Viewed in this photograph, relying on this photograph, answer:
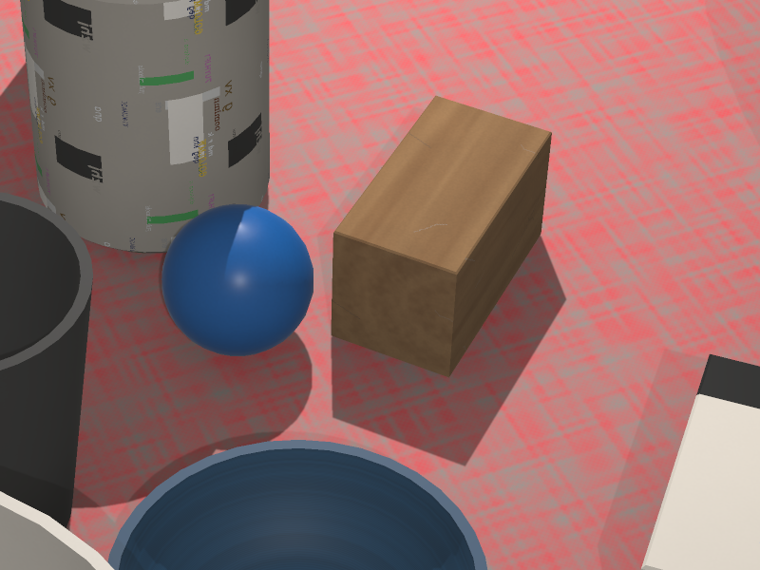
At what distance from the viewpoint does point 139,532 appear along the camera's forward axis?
1.822 feet

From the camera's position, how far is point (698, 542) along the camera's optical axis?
0.538 m

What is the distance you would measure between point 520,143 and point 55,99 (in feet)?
0.439

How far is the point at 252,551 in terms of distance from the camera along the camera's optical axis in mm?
577

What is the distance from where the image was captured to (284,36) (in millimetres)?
751

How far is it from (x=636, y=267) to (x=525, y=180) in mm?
51

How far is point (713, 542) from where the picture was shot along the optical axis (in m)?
0.538

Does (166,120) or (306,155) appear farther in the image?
(306,155)

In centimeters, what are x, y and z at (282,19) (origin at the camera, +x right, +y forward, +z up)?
(-3.3, 75.8, 9.0)

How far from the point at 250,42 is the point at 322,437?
0.113m

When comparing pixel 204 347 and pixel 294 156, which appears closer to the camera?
pixel 204 347

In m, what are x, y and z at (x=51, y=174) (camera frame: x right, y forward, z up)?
(-0.096, 0.659, 0.033)

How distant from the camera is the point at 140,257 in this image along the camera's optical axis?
0.669 meters

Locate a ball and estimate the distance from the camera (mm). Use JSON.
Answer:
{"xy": [237, 279], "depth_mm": 610}

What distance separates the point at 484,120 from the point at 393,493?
135mm

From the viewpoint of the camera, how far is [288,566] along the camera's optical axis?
57.8 centimetres

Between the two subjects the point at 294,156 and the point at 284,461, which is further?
the point at 294,156

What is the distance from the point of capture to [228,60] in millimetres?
627
